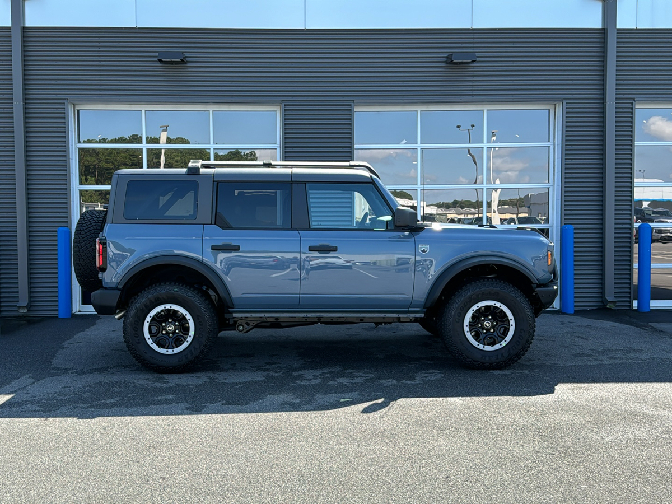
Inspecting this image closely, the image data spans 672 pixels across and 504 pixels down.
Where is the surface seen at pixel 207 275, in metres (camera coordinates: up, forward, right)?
(-0.22, 6.05, -1.21)

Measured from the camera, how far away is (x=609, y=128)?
1015 centimetres

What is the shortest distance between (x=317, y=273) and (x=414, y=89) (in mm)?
5024

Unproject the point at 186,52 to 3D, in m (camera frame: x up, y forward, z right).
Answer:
(3.06, 9.84, -2.29)

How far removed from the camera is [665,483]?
3.62 m

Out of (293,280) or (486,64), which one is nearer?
(293,280)

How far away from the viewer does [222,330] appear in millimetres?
6447

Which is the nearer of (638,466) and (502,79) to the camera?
(638,466)

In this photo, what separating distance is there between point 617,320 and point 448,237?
4282 millimetres

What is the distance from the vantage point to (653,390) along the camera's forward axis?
5.59 metres

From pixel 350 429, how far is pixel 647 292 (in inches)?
277

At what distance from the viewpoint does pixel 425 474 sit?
12.2ft

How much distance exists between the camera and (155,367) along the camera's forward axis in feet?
19.7

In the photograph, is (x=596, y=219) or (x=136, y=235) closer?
(x=136, y=235)

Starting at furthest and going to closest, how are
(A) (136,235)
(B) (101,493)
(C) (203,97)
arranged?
(C) (203,97), (A) (136,235), (B) (101,493)

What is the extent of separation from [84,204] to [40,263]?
3.68ft

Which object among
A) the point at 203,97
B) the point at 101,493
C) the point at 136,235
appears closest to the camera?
the point at 101,493

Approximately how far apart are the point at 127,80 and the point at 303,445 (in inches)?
292

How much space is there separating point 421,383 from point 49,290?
21.1ft

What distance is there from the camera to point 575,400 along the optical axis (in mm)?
5256

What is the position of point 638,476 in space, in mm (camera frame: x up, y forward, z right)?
(-1260, 3709, 1690)

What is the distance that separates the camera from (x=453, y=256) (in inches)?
246

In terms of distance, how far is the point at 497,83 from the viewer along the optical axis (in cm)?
1020
